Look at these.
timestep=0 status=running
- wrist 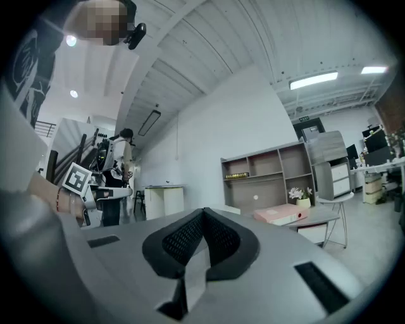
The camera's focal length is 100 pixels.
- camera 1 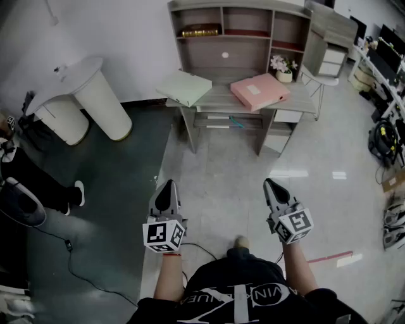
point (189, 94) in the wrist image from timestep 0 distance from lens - 187 centimetres
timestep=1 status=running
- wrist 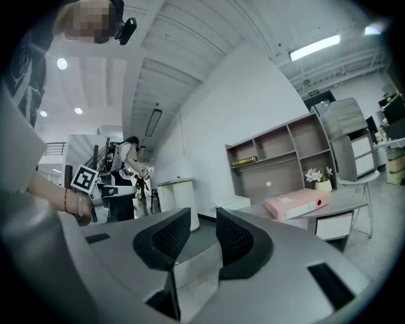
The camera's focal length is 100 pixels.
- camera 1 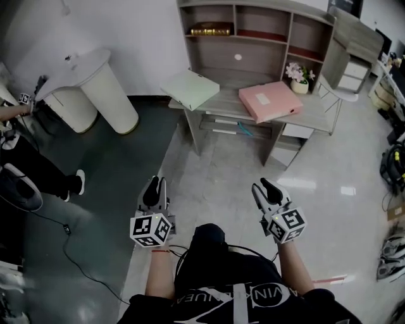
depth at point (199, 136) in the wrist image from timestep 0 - 165 centimetres
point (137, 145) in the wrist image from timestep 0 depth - 380 centimetres
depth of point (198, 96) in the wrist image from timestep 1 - 164 centimetres
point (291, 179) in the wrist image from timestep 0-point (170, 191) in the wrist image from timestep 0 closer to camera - point (291, 179) in the wrist image from timestep 0
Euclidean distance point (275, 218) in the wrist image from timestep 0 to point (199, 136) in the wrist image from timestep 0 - 151 centimetres
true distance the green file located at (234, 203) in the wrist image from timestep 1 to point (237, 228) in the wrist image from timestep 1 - 67 centimetres
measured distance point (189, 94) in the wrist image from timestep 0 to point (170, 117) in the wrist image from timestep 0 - 96 centimetres
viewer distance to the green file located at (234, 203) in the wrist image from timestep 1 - 65 centimetres
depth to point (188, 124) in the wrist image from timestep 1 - 191 centimetres
